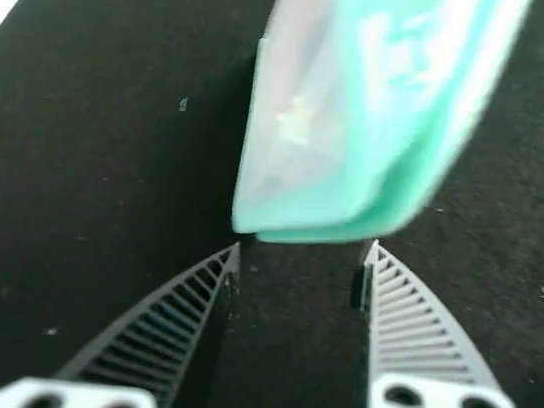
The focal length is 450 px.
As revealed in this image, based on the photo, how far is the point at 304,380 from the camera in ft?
0.83

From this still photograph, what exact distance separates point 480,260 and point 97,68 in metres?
0.26

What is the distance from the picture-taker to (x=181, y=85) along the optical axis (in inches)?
11.35

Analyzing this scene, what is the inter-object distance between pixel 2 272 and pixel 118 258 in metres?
0.08

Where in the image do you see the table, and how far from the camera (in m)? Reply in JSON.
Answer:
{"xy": [82, 202], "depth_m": 0.294}

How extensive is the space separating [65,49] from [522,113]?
0.29 metres

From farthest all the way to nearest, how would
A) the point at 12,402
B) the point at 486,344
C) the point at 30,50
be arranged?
the point at 30,50 → the point at 486,344 → the point at 12,402

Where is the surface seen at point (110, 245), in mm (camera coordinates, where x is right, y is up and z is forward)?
(-101, -26, 287)

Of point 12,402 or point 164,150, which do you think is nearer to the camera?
point 12,402

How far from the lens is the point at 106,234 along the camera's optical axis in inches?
11.35

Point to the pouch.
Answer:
(361,101)

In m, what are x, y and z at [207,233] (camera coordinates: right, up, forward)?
(-0.039, -0.018, 0.274)

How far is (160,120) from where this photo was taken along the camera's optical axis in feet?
0.95

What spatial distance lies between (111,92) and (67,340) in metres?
0.16

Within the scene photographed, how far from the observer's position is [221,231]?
272 millimetres

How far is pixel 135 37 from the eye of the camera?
0.30 meters

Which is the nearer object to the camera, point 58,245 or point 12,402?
point 12,402

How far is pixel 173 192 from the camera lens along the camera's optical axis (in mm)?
281

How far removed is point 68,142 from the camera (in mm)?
301
